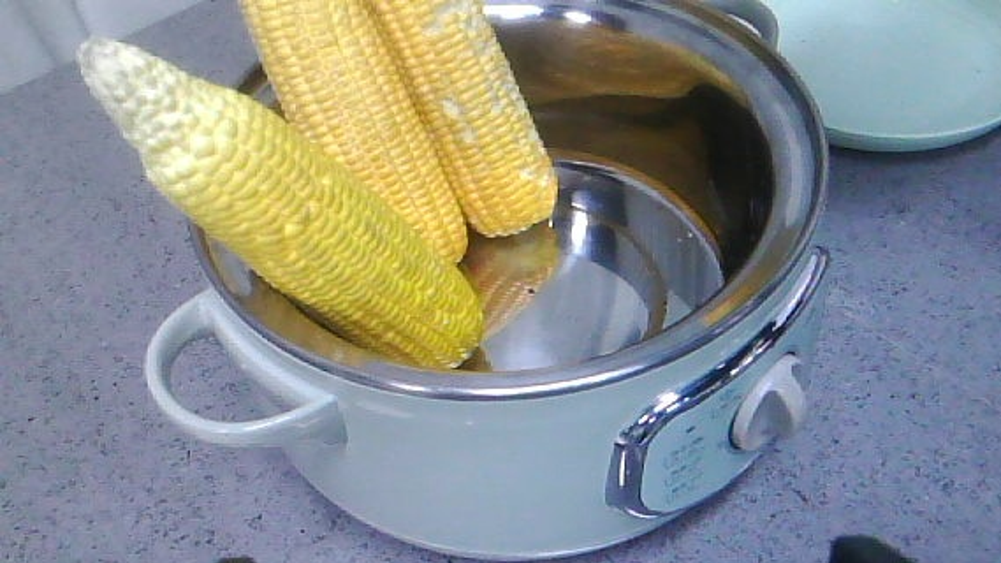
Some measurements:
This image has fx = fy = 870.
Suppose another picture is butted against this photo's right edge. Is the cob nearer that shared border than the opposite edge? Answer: no
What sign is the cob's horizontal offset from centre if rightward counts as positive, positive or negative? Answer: negative
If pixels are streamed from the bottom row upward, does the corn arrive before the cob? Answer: yes
